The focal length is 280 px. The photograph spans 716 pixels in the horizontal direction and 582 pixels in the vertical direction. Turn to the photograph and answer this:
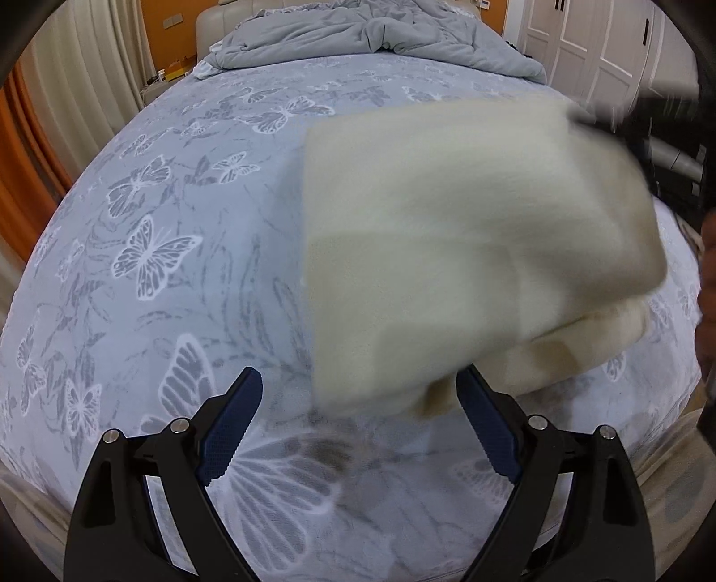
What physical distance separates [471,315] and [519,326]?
0.075 feet

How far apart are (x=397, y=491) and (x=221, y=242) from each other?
0.225m

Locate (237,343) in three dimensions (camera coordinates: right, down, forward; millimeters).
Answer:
(-79, 34, 168)

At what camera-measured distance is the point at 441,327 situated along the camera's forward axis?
9.8 centimetres

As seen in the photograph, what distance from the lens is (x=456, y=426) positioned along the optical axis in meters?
0.140

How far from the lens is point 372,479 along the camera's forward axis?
125 millimetres

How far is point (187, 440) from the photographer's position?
61 mm

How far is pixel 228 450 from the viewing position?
75 mm

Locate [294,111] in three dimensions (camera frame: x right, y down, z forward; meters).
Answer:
(-0.101, -0.291, 0.371)

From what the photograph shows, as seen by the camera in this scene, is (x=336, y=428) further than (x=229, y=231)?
No

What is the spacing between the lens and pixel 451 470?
12.6cm

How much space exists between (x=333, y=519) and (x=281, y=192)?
266 mm

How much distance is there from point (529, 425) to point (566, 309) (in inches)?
2.50

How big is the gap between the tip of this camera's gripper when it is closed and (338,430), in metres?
0.045

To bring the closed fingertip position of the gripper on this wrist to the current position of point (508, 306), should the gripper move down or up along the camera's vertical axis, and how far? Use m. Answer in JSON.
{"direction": "up", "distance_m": 0.029}

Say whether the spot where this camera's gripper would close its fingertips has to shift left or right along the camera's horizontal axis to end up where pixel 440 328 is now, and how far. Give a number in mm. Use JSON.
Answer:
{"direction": "right", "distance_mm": 31}

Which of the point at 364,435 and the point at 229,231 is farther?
the point at 229,231

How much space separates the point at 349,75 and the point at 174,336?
2.134 feet

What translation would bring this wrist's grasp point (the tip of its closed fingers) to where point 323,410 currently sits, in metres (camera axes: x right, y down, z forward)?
(-0.019, 0.033, 0.016)

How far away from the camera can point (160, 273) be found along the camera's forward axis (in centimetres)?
19.7

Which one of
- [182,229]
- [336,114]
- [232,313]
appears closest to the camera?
[232,313]

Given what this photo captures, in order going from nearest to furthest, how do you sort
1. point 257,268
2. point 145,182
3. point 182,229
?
point 257,268
point 182,229
point 145,182

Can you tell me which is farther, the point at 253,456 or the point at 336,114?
the point at 336,114

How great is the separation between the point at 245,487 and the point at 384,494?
3.11 inches

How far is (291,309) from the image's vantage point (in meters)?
0.182

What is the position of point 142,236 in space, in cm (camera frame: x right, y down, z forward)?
(-22.8, -5.8, 22.3)

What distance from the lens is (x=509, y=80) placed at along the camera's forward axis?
2.194ft
